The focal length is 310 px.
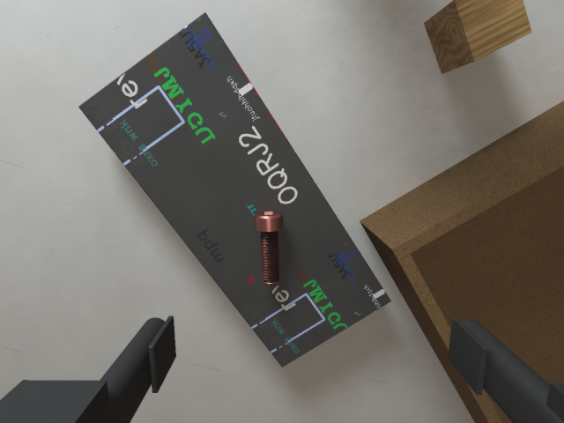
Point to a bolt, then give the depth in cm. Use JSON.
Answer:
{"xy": [269, 243], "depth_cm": 20.0}

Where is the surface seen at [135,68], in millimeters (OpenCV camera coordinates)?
(-87, -85, 187)

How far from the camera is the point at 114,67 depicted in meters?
0.215

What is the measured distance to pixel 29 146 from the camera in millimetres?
224

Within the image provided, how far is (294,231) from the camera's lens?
213 millimetres

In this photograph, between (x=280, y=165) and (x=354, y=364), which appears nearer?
(x=280, y=165)

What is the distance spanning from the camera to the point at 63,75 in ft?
0.704

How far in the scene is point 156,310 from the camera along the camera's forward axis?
0.255 metres

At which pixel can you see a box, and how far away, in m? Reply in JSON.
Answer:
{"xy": [228, 178], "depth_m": 0.204}

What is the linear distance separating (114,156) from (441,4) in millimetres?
252

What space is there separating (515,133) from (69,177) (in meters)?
0.326

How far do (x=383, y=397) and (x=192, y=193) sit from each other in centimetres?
24.6

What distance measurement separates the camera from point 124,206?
23.6 cm

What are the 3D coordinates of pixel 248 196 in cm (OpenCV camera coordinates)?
(-2.2, -1.0, 20.7)

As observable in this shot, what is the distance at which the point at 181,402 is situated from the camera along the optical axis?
0.275 m

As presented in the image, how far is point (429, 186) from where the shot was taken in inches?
9.04

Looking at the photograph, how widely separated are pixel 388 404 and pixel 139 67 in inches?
13.08

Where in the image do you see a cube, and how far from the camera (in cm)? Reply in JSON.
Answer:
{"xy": [475, 30], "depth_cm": 18.5}

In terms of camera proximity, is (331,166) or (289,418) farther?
(289,418)

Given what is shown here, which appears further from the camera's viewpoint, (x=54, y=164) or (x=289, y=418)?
(x=289, y=418)
